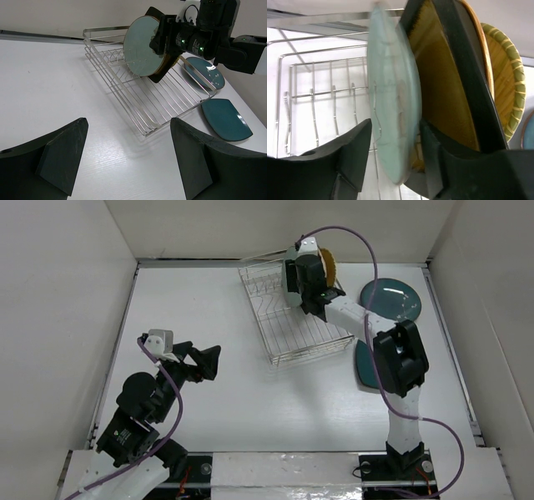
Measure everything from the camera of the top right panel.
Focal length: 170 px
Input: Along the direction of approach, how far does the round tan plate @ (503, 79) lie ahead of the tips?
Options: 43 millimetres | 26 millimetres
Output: 43 millimetres
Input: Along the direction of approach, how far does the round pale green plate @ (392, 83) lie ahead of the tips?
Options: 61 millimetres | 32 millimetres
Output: 32 millimetres
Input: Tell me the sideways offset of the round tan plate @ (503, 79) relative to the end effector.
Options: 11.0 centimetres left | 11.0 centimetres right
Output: 11.0 centimetres right
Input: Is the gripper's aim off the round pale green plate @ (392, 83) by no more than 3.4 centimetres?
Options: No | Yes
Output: Yes
